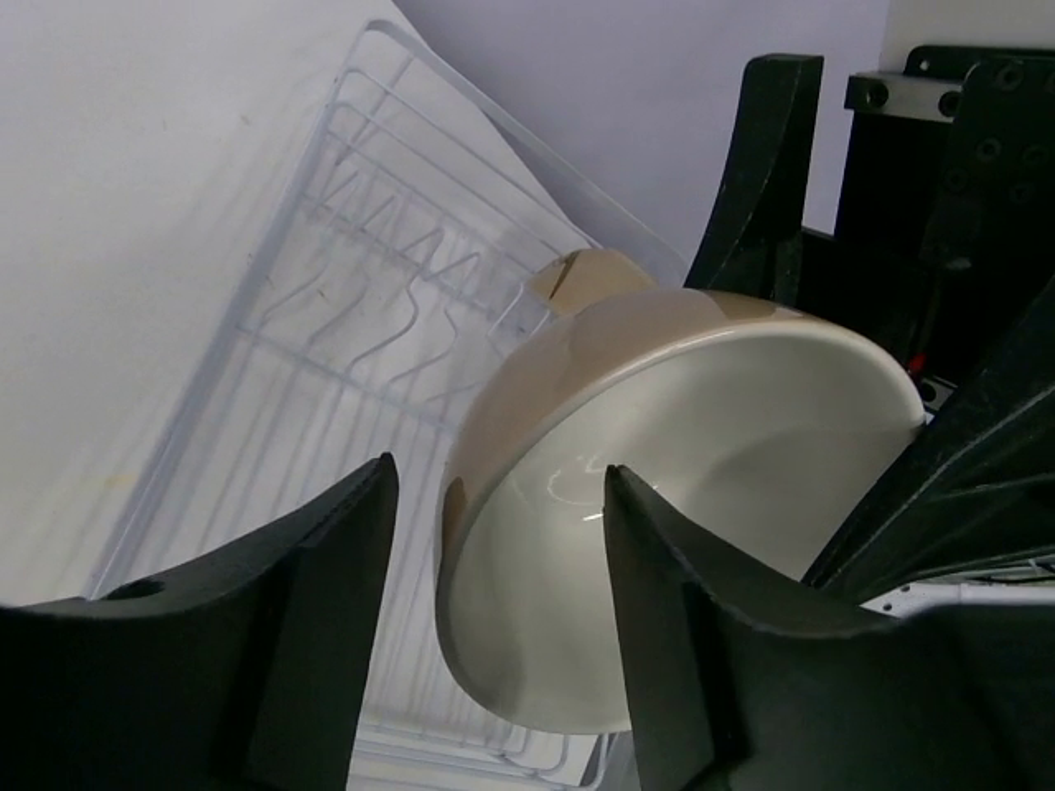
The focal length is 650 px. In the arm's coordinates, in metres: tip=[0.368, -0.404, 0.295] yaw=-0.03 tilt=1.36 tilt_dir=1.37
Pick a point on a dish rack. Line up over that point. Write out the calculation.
Dish rack: pixel (383, 300)
Spot straight below the gripper: (494, 477)
Error right in the image ~ 0.077 m (measured in the arm's xy plane; from this camera angle, the point appears left of the landing spot)
Error up in the image ~ 0.210 m
Image right, in the arm's axes = (cos(yaw), sin(yaw)) = (cos(-0.03), sin(-0.03)) = (1.000, -0.030)
Image up, in the arm's axes = (-sin(yaw), cos(yaw)) = (0.030, 1.000)
Move = error right * image right + error up * image up = 0.077 * (1.000, -0.030) + 0.210 * (0.030, 1.000) = (0.083, 0.208) m
Target = tip + move = (0.368, -0.404) + (0.083, 0.208) = (0.451, -0.196) m
Length of the move = sqrt(0.083**2 + 0.208**2) = 0.224 m
Already lined up (within 0.02 m)? 0.224 >= 0.02, so no
